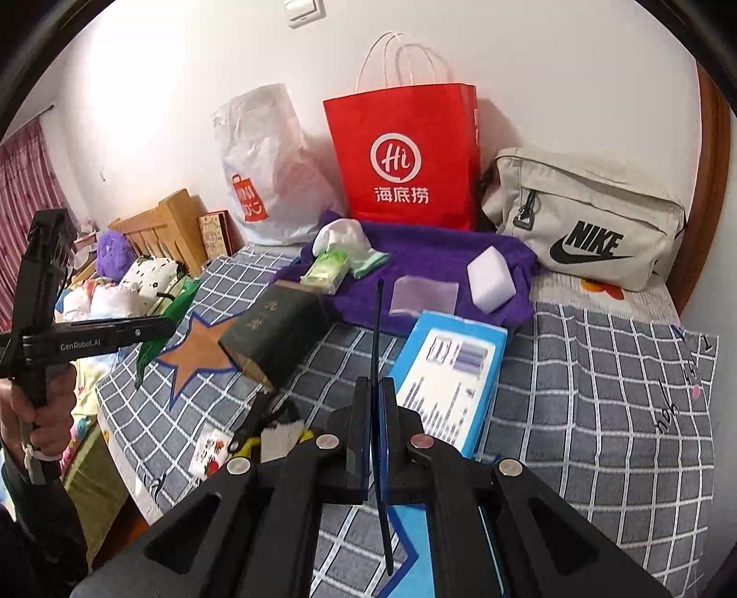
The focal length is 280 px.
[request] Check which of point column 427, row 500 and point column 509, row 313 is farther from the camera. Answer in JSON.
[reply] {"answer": "point column 509, row 313"}
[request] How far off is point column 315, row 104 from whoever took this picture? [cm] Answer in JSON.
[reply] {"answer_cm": 47.7}
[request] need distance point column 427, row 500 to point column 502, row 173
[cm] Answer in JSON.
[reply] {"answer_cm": 43.1}
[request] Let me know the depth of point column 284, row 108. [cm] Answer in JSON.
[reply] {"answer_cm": 37.2}
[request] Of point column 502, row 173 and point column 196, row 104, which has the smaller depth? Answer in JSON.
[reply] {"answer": "point column 502, row 173"}
